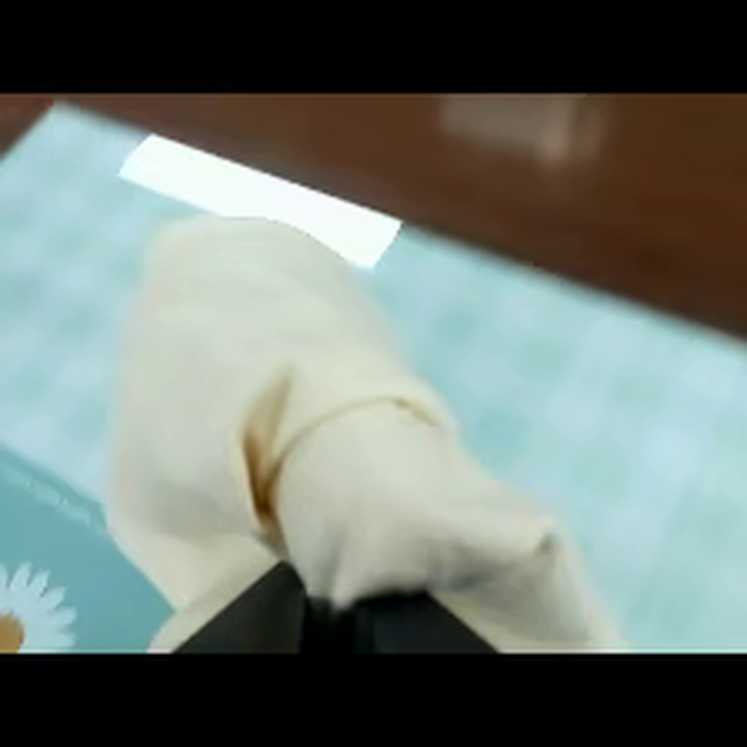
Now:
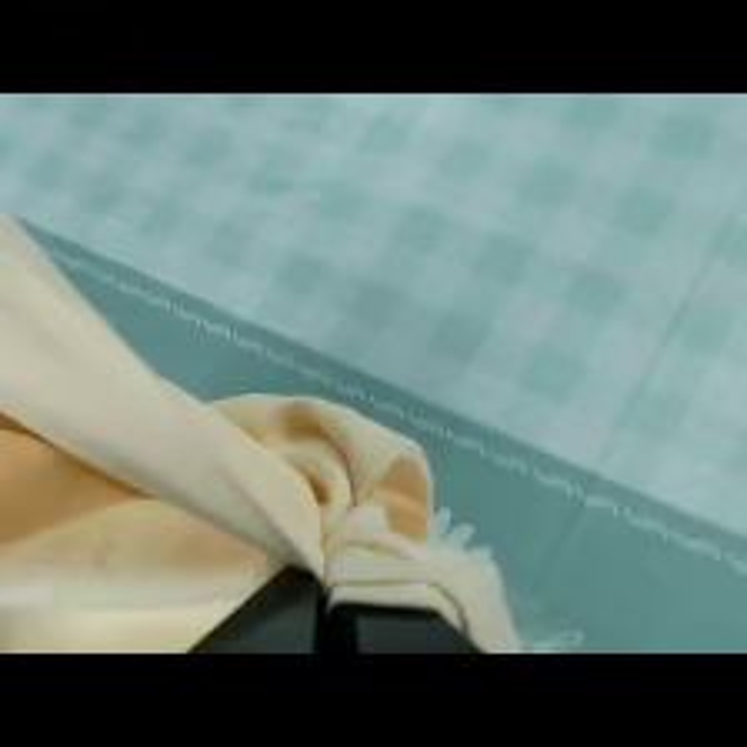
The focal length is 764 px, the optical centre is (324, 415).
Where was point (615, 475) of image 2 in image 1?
out of view
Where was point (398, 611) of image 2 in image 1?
on the gripper
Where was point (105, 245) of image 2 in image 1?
[40, 451]
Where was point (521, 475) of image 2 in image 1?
out of view
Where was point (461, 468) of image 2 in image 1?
out of view
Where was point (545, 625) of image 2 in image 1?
out of view
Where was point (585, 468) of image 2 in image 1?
out of view
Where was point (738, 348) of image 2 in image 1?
out of view
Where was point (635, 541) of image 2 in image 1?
out of view
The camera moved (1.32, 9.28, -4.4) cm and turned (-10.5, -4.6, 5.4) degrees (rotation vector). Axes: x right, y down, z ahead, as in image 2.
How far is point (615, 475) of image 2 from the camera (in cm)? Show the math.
In image 1: out of view, so can't triangulate
Depth by eye ~ 55.0 cm
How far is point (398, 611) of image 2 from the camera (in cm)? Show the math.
In image 1: it moves with the camera, so can't triangulate
Depth by eye ~ 14.8 cm
